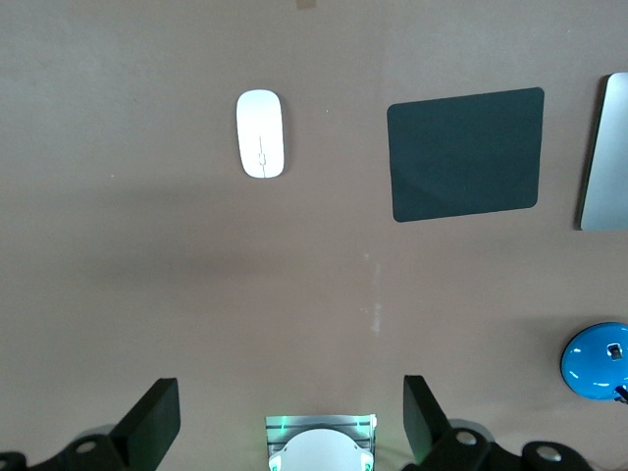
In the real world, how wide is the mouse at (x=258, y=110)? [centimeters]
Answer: 6.0cm.
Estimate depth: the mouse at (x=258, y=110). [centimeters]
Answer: 49.0cm.
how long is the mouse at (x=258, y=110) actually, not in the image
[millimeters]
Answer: 113mm.
